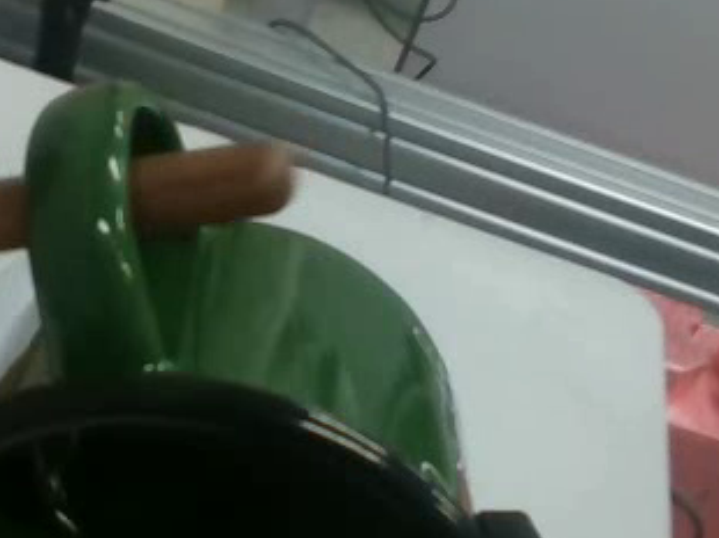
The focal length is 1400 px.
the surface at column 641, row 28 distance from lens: 45.6 in.
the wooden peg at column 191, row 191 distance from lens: 6.0 in.
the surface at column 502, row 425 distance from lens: 25.5 in.
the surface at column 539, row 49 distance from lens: 46.3 in.
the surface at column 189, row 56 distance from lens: 36.6 in.
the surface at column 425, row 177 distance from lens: 37.4 in.
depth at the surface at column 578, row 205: 37.4 in.
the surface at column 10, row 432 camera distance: 5.6 in.
